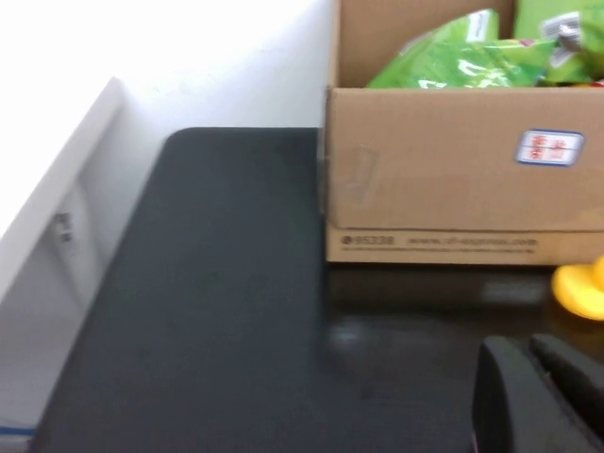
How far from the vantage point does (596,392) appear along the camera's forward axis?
8.9 cm

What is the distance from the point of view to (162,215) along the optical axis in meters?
0.51

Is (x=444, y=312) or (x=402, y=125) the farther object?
(x=444, y=312)

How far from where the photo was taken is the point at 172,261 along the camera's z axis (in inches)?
18.08

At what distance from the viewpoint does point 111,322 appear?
1.349 ft

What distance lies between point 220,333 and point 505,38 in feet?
1.17

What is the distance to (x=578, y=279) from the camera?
412 millimetres

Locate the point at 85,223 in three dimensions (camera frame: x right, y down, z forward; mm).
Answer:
(-238, -12, 641)

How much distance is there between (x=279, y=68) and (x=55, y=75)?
23.5cm

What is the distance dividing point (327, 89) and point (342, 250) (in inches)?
5.18

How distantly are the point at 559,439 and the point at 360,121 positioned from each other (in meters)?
0.30

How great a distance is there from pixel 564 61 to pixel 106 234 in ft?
1.78

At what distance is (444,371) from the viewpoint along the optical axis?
0.37m

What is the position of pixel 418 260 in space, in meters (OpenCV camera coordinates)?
(0.093, 0.020, 0.441)

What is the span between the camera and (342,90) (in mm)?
352

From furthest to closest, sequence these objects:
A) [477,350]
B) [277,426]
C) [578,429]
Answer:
1. [477,350]
2. [277,426]
3. [578,429]

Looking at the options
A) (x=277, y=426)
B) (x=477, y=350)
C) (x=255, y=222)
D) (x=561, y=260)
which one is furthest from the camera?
(x=255, y=222)

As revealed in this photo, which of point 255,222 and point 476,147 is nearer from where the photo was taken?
point 476,147

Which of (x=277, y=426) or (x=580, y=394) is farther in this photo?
(x=277, y=426)

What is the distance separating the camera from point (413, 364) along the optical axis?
1.233 feet

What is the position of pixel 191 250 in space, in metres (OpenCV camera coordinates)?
(-0.088, 0.013, 0.469)

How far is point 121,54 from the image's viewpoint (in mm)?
579

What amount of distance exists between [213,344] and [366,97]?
0.19m
